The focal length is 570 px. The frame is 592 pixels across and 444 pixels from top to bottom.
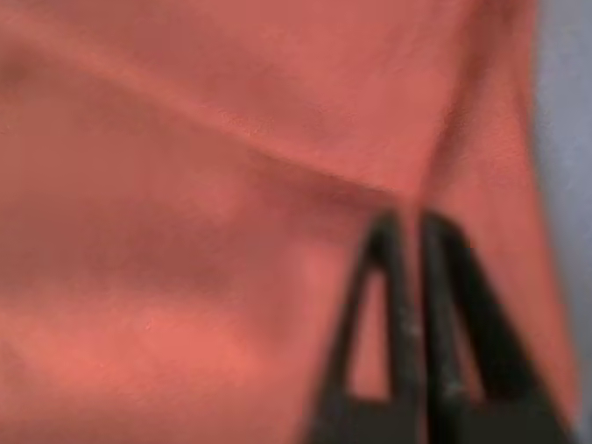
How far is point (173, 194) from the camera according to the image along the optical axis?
0.184m

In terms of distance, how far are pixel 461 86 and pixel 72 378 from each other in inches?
5.91

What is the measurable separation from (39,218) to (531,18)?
16.4 cm

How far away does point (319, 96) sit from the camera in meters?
0.165

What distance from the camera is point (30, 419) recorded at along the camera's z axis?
190 millimetres

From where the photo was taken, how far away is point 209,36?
0.171m

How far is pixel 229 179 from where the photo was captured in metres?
0.178

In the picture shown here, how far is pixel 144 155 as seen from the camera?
0.185 meters

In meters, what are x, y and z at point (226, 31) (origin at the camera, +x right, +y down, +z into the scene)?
(-0.020, -0.056, 0.170)

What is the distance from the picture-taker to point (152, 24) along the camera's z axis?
173 mm

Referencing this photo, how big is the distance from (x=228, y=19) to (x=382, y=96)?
5.1cm

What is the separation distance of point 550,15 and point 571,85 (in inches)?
0.87

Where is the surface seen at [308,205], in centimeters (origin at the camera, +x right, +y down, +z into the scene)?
(0.4, -0.5, 16.9)

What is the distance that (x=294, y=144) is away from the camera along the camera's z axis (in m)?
0.167

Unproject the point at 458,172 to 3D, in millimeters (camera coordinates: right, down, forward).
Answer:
(46, -14, 156)

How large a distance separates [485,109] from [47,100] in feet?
0.443

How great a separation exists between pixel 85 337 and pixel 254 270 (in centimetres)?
5.9

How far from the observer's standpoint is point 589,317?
0.167 metres
